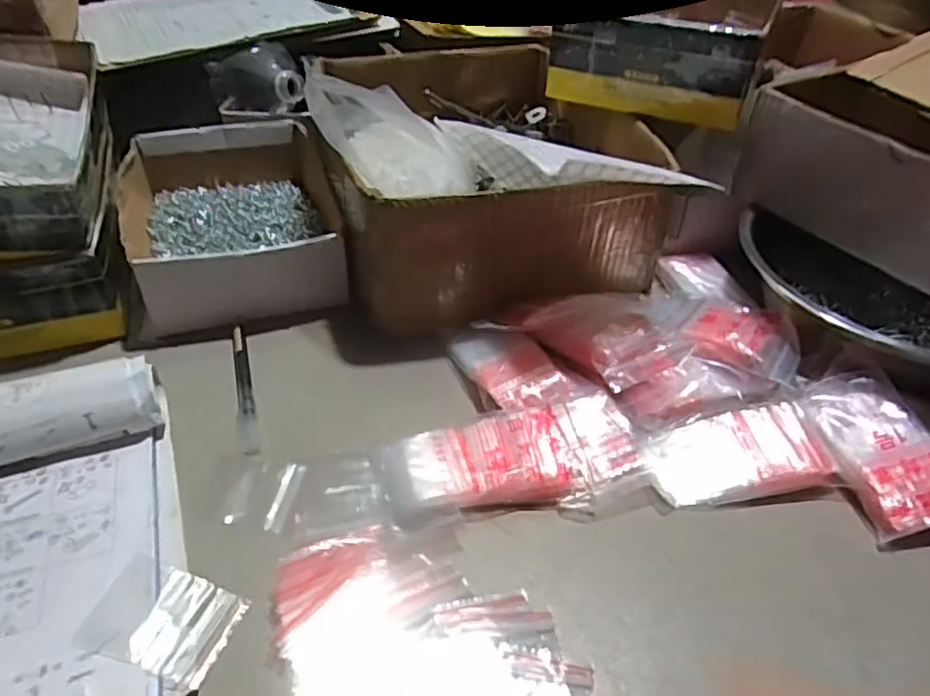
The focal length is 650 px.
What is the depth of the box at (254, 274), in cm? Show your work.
Edges: (121, 242), (340, 213)
Physical size parallel to the image plane ≈ 20.5 cm
Size in pixels = sqrt((340 - 121)^2 + (242 - 213)^2) = 221 px
Distance from the camera = focal length * physical size / size in pixels = 650 * 20.5 / 221 = 60.3 cm
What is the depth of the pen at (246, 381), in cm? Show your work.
Edges: (235, 325), (251, 454)
Physical size parallel to the image plane ≈ 9.3 cm
Size in pixels = sqrt((251 - 235)^2 + (454 - 325)^2) = 130 px
Distance from the camera = focal length * physical size / size in pixels = 650 * 9.3 / 130 = 46.5 cm
